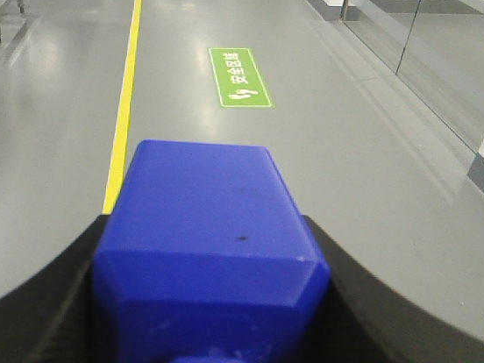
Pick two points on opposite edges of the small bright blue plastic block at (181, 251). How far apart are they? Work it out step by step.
Actual size ≈ 4.6 cm
Endpoints: (96, 251), (319, 251)
Apparent size = 319 − 96 = 223 px
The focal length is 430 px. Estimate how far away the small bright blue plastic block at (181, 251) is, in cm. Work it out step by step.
Depth = focal length × actual size / apparent size = 430 × 4.6 / 223 = 8.9 cm
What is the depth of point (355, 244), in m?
1.46
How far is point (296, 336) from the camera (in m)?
0.09
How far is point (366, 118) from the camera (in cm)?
215.5
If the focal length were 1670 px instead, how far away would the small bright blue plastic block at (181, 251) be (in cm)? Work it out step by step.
Depth = focal length × actual size / apparent size = 1670 × 4.6 / 223 = 34.4 cm
